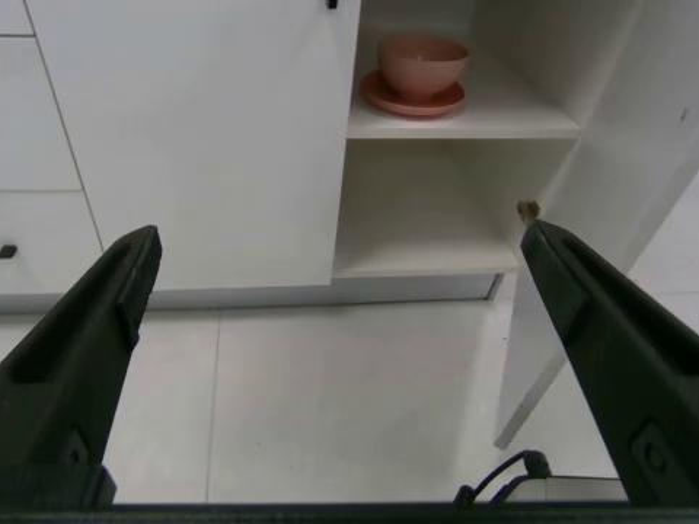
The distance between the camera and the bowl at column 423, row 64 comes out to 73.1 cm.
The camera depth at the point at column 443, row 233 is 98.2 cm.
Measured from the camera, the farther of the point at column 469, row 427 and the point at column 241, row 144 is the point at column 469, row 427.
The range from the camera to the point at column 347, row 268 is 89.5 cm.
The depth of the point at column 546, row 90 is 85.2 cm.
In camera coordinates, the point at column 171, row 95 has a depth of 60.9 cm.
